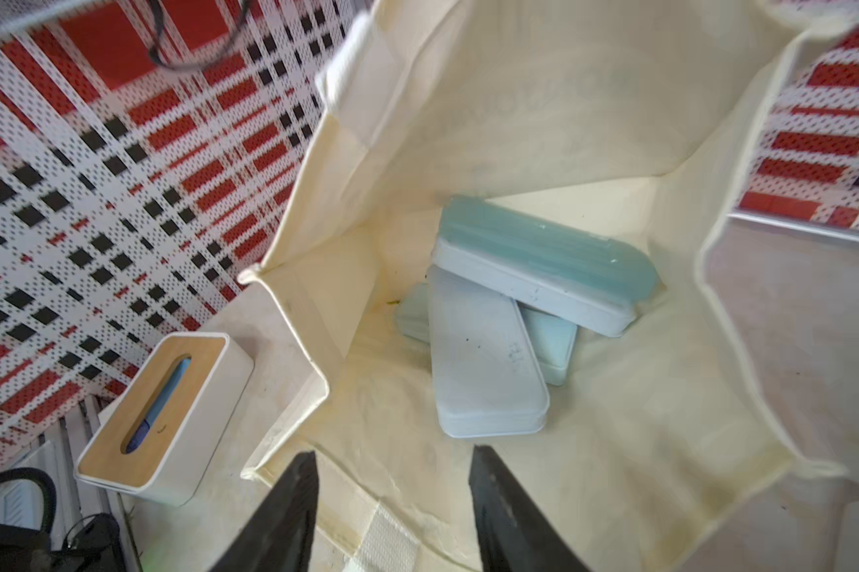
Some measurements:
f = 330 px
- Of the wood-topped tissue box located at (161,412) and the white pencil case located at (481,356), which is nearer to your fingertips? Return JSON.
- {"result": "white pencil case"}
